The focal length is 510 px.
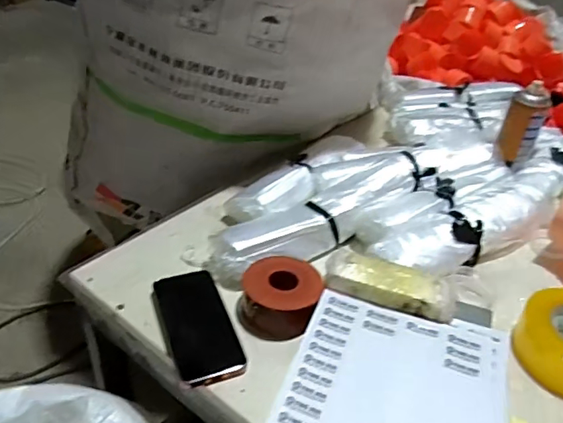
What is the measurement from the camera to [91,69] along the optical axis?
96.3 cm

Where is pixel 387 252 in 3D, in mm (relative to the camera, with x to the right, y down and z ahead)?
(142, 55, 689)

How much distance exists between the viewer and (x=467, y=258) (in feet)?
2.347

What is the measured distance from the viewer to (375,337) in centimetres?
58.7

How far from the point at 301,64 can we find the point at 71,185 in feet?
1.889

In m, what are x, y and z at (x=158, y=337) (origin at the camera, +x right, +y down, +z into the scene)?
(-0.146, 0.150, 0.616)

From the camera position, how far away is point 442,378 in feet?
1.790

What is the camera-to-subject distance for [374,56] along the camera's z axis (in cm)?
97.1

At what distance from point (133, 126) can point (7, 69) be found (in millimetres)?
1618

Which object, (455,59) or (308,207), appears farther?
(455,59)

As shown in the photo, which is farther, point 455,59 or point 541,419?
point 455,59

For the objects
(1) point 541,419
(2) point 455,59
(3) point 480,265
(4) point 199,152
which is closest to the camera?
(1) point 541,419

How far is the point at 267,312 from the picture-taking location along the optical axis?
0.619 m

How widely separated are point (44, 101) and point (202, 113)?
168.2 cm

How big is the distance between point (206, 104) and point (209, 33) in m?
0.119

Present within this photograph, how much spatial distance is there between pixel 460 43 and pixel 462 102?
2.212ft

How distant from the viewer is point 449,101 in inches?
45.04

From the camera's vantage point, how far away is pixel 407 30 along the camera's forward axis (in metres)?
1.862

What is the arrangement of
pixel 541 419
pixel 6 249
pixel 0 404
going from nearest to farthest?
pixel 541 419, pixel 0 404, pixel 6 249

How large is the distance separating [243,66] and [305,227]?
0.314 meters

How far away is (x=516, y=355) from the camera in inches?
24.78

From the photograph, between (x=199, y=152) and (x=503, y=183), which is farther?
(x=199, y=152)

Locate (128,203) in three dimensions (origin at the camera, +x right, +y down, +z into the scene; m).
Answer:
(-0.314, -0.016, 1.065)
